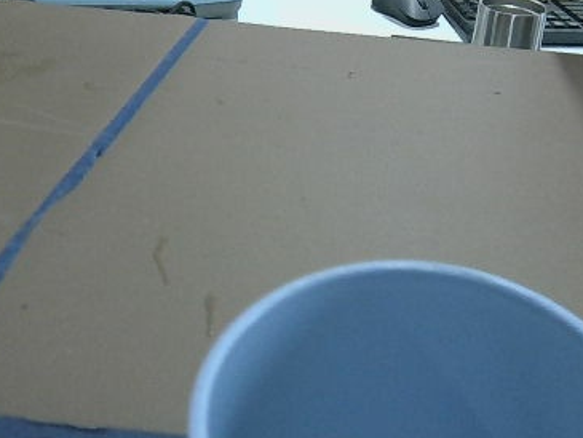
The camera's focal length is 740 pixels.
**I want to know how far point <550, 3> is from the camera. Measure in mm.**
941 mm

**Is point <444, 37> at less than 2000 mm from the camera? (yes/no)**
yes

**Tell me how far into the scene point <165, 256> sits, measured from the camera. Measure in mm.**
332 mm

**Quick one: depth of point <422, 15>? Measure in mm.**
891 mm

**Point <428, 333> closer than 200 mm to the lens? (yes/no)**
yes

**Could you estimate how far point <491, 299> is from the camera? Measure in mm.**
149 mm

